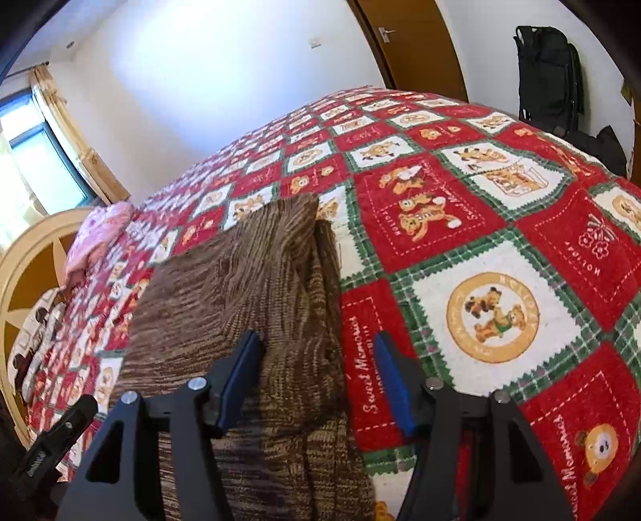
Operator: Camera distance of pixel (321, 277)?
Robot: Approximately 15.0 cm.
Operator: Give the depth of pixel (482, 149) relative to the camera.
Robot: Approximately 19.3 cm.
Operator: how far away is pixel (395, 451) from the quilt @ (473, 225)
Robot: Approximately 14.3 cm.
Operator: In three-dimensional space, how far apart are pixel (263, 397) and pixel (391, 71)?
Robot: Approximately 231.9 cm.
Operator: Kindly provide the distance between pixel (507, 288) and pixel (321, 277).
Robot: Approximately 10.9 cm.
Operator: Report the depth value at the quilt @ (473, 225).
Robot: Approximately 13.8 cm.
